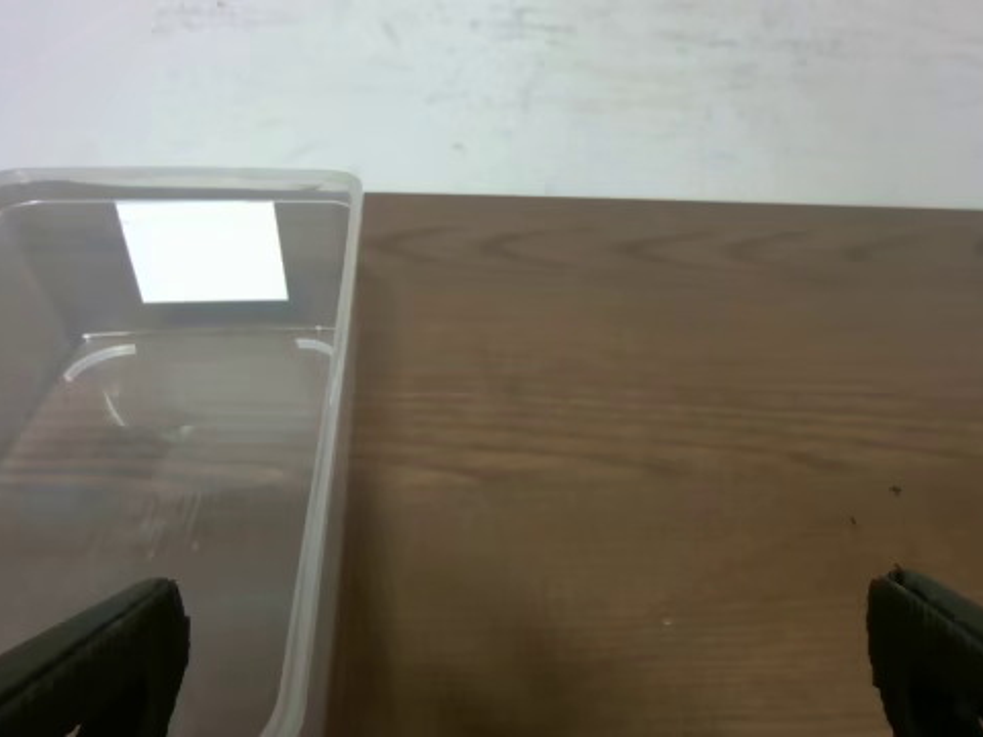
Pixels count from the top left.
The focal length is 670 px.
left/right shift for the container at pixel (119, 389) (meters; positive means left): 0.233
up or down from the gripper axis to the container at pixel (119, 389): down
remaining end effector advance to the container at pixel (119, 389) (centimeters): 24.4
